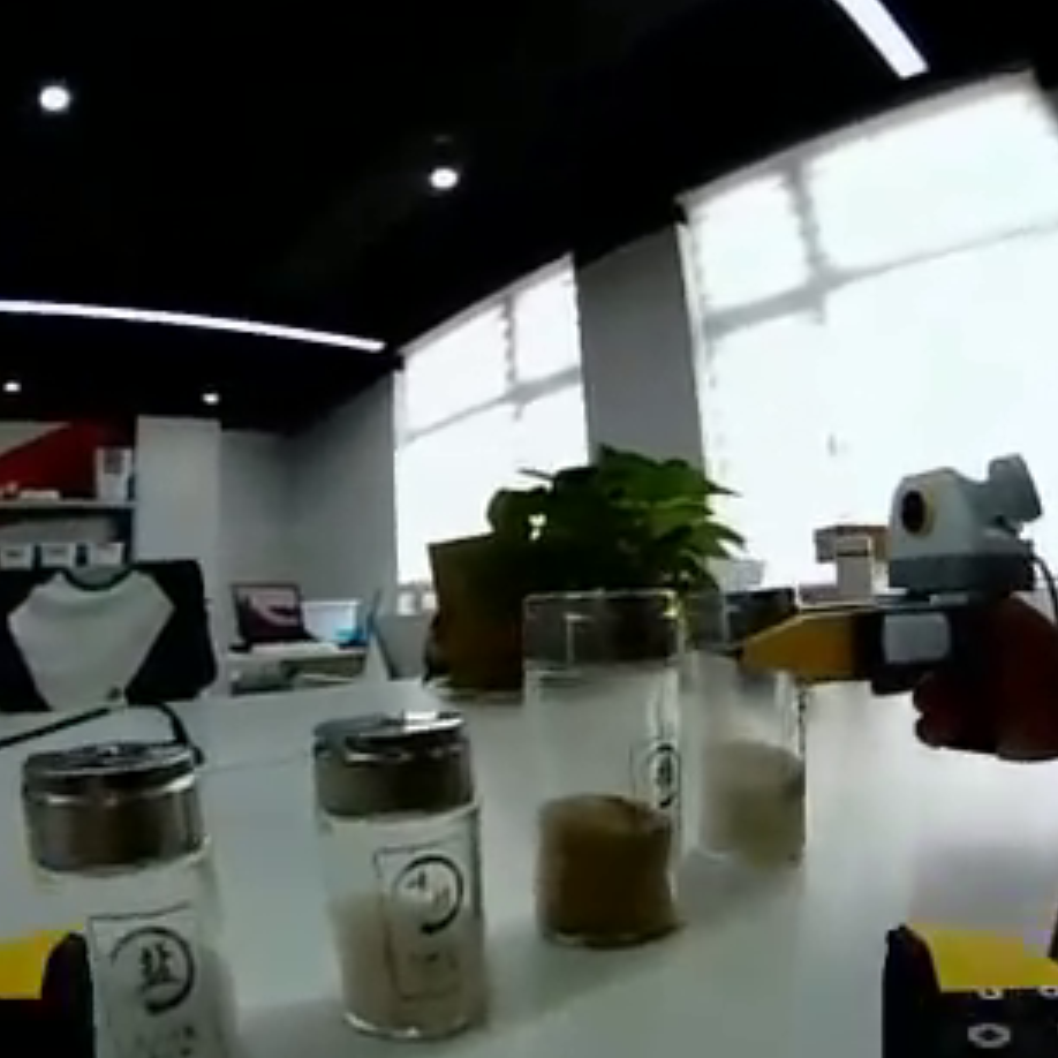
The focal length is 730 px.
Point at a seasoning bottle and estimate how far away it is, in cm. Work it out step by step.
Pixel: (395, 796)
Opposite edges: (325, 881), (477, 871)
Size in the image = √((477 − 325)² + (881 − 871)²) = 152 px
Physical size ≈ 4.1 cm
Distance = focal length × physical size / size in the image = 730 × 4.1 / 152 = 19.7 cm
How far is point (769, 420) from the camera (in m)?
2.564
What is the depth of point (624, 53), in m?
2.079
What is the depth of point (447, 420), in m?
4.185
